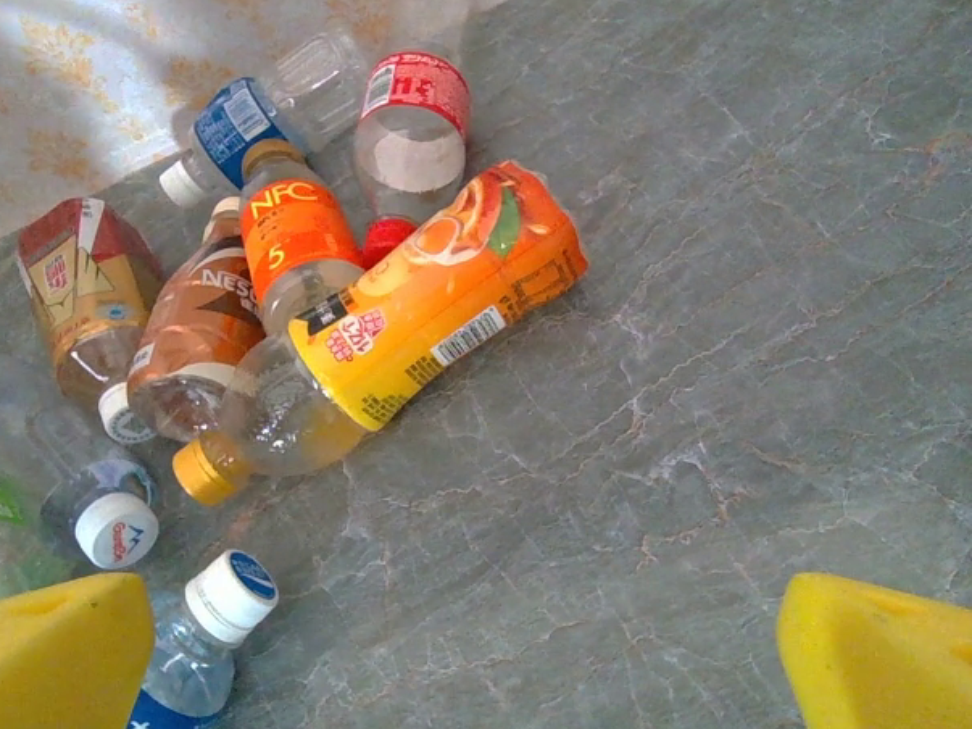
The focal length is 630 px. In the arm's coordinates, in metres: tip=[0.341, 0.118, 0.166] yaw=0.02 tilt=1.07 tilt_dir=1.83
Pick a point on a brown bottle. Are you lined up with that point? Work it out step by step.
Brown bottle: pixel (203, 326)
Spot straight below the gripper: (639, 692)
Error right in the image ≈ -0.174 m
Error up in the image ≈ 0.159 m
Image right, in the arm's axes = (cos(yaw), sin(yaw)) = (cos(0.02), sin(0.02)) = (1.000, 0.020)
Image up, in the arm's axes = (-sin(yaw), cos(yaw)) = (-0.020, 1.000)
Move = error right · image right + error up · image up = -0.174 · (1.000, 0.020) + 0.159 · (-0.020, 1.000) = (-0.177, 0.156) m
New position = tip + move = (0.341, 0.118) + (-0.177, 0.156) = (0.164, 0.274) m
Length of the move = √((-0.177)² + 0.156²) = 0.236 m
Lined up (within 0.02 m)? 0.236 ≥ 0.02, so no
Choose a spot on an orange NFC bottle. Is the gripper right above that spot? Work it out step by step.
Orange NFC bottle: pixel (300, 242)
Spot straight below the gripper: (639, 692)
Error right in the image ≈ -0.121 m
Error up in the image ≈ 0.192 m
Image right, in the arm's axes = (cos(yaw), sin(yaw)) = (cos(0.02), sin(0.02)) = (1.000, 0.020)
Image up, in the arm's axes = (-sin(yaw), cos(yaw)) = (-0.020, 1.000)
Move = error right · image right + error up · image up = -0.121 · (1.000, 0.020) + 0.192 · (-0.020, 1.000) = (-0.125, 0.190) m
New position = tip + move = (0.341, 0.118) + (-0.125, 0.190) = (0.216, 0.308) m
Length of the move = √((-0.125)² + 0.190²) = 0.227 m
Lined up (within 0.02 m)? 0.227 ≥ 0.02, so no
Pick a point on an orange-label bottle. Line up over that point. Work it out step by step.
Orange-label bottle: pixel (500, 250)
Spot straight below the gripper: (639, 692)
Error right in the image ≈ -0.024 m
Error up in the image ≈ 0.158 m
Image right, in the arm's axes = (cos(yaw), sin(yaw)) = (cos(0.02), sin(0.02)) = (1.000, 0.020)
Image up, in the arm's axes = (-sin(yaw), cos(yaw)) = (-0.020, 1.000)
Move = error right · image right + error up · image up = -0.024 · (1.000, 0.020) + 0.158 · (-0.020, 1.000) = (-0.027, 0.158) m
New position = tip + move = (0.341, 0.118) + (-0.027, 0.158) = (0.314, 0.276) m
Length of the move = √((-0.027)² + 0.158²) = 0.160 m
Lined up to begin with (within 0.02 m)? 0.160 ≥ 0.02, so no
